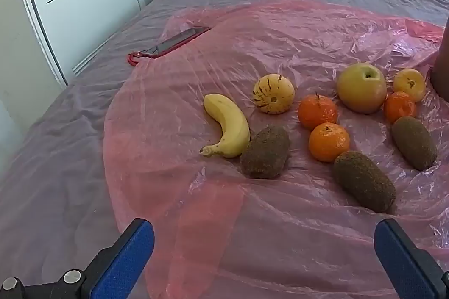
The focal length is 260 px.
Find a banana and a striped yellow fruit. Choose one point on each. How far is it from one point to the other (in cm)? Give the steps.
Banana: at (227, 125), depth ≈ 29.9 cm
Striped yellow fruit: at (273, 93), depth ≈ 31.6 cm
Difference across the image ≈ 6.7 cm
Depth difference = 31.6 - 29.9 = 1.7 cm
Total distance = √(difference across the image² + depth difference²) = √(6.7² + 1.7²) = 6.9 cm
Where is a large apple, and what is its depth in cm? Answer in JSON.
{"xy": [361, 87], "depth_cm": 30.4}
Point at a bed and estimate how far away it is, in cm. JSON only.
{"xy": [60, 181], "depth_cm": 27.5}
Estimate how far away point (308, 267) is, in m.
0.182
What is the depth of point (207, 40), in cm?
48.1
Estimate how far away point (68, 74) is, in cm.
75.8
